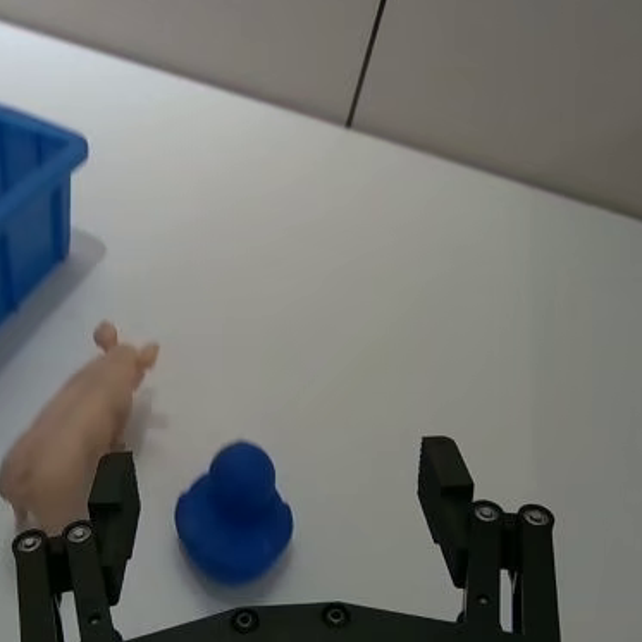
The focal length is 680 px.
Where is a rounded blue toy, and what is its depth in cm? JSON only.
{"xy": [233, 518], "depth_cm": 25.8}
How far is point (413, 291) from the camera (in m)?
0.43
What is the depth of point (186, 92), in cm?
57.5
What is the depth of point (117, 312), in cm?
37.0
